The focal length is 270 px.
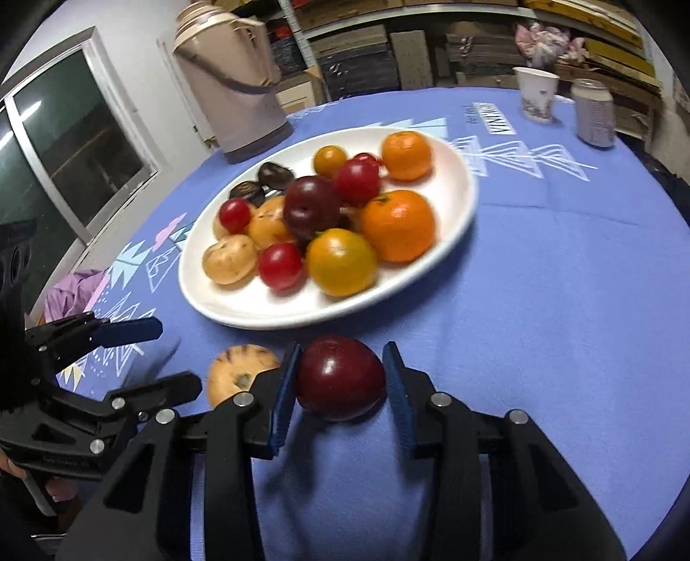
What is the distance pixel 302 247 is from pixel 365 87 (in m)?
1.371

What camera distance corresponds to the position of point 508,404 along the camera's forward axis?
0.097 metres

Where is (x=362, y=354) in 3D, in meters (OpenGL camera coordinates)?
(0.009, -0.030, -0.108)

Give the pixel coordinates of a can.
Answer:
(595, 115)

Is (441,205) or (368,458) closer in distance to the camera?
(368,458)

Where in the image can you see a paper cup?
(537,95)

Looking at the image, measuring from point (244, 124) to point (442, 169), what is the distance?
1.305 ft

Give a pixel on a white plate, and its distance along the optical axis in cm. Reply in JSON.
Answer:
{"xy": [302, 319], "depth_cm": 12.3}

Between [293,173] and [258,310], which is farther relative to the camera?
[293,173]

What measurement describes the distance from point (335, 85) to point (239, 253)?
4.604 feet

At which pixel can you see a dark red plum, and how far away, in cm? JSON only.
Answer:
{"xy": [341, 378], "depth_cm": 10.1}

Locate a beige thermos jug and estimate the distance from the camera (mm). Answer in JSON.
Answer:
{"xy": [233, 86], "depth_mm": 337}

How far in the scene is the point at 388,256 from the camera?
0.488ft

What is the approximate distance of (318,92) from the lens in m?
1.117

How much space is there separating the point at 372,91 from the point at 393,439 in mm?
1473

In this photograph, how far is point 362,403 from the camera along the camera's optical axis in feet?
0.338

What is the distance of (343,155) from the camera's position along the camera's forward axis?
227 millimetres

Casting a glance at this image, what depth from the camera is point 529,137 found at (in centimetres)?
23.8

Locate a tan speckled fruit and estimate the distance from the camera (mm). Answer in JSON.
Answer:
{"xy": [242, 373], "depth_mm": 118}

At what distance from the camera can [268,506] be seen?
97 millimetres

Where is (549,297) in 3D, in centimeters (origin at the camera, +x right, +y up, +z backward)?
(12.3, -0.8, -12.0)

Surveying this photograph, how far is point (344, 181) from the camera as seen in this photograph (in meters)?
0.158

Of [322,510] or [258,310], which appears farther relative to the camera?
[258,310]
